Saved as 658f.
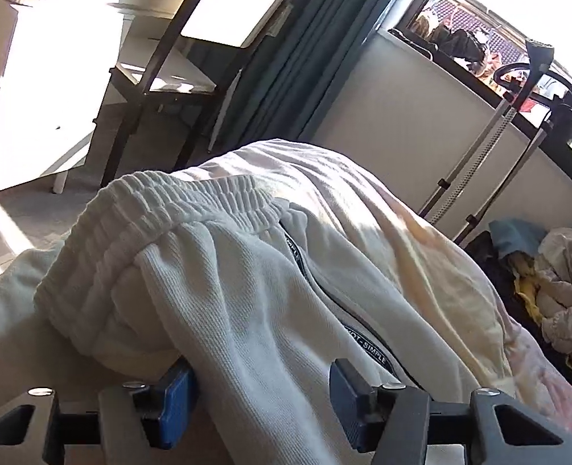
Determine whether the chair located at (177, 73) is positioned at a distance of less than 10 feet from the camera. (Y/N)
Y.
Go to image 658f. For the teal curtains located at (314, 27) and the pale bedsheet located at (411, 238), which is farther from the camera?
teal curtains
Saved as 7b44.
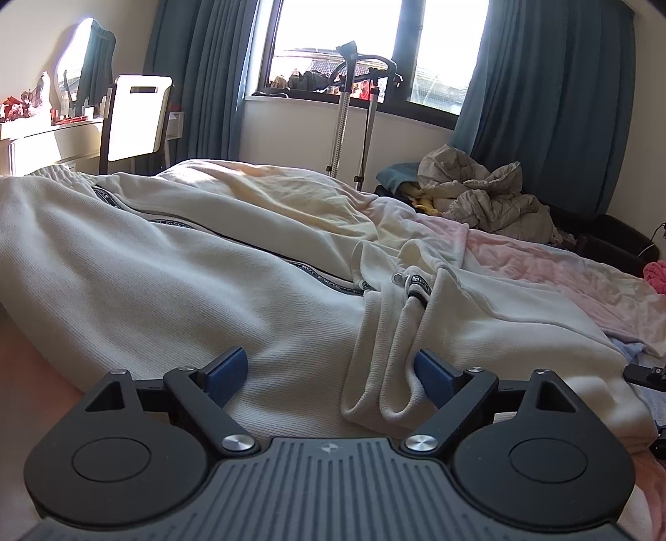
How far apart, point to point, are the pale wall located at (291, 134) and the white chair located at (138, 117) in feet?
2.8
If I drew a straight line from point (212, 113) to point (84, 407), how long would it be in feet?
5.9
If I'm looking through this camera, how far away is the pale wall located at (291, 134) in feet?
5.1
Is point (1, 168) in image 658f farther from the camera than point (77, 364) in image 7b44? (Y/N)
Y.
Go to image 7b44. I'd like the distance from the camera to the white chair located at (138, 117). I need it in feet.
3.1
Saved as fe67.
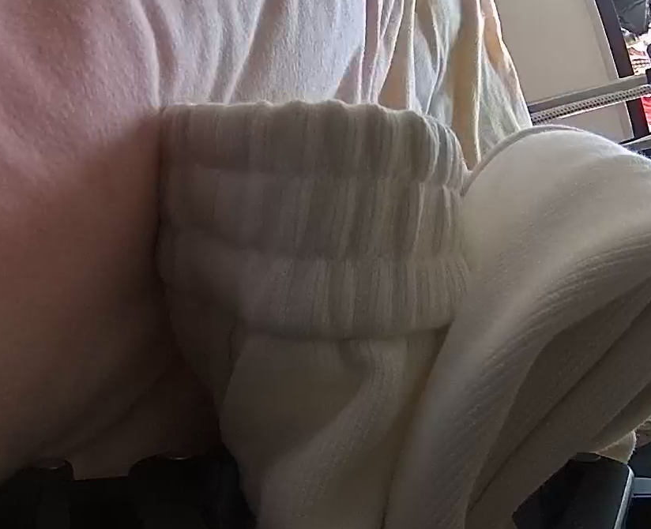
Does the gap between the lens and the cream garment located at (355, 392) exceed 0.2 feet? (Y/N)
Y.
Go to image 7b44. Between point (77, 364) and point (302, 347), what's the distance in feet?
0.4
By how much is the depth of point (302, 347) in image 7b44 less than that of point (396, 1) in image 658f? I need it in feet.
4.4
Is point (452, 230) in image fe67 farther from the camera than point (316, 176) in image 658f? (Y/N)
N.
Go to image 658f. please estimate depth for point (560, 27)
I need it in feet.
4.6
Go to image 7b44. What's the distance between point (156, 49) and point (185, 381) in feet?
6.9
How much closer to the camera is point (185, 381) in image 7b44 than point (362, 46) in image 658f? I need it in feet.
4.8
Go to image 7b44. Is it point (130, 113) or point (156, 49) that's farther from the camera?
point (156, 49)
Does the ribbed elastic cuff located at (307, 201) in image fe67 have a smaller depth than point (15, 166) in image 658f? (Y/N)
Y.
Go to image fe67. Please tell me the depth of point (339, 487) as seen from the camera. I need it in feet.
0.3
